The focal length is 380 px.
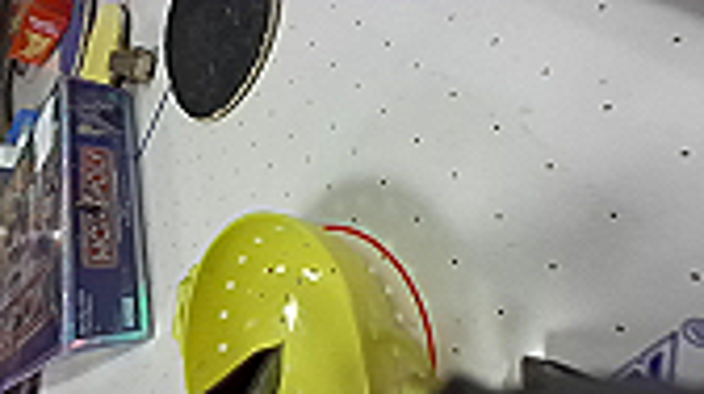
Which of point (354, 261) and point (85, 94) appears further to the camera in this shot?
point (85, 94)

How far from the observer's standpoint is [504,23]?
15.3 cm

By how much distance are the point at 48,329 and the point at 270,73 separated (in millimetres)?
291

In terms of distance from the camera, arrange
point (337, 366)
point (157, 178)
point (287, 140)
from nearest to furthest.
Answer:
1. point (337, 366)
2. point (287, 140)
3. point (157, 178)

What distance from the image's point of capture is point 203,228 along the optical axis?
0.987 ft

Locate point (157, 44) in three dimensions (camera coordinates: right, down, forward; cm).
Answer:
(-20.4, -16.1, 39.7)

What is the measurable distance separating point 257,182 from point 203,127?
9.3 cm

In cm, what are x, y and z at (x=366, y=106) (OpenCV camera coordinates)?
(0.8, -4.7, 19.9)

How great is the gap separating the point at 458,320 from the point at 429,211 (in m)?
0.047

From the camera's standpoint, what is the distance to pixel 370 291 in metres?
0.137

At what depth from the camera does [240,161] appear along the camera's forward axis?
27.4cm

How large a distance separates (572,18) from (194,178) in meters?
0.282

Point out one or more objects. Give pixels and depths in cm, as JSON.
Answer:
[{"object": "yellow bowl", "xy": [299, 316], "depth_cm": 19.6}]

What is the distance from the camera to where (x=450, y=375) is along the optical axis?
0.507 feet

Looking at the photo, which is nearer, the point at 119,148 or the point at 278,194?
the point at 278,194

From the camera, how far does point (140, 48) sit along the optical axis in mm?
386

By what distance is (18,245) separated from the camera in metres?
0.447

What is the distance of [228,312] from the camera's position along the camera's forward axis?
0.206 m
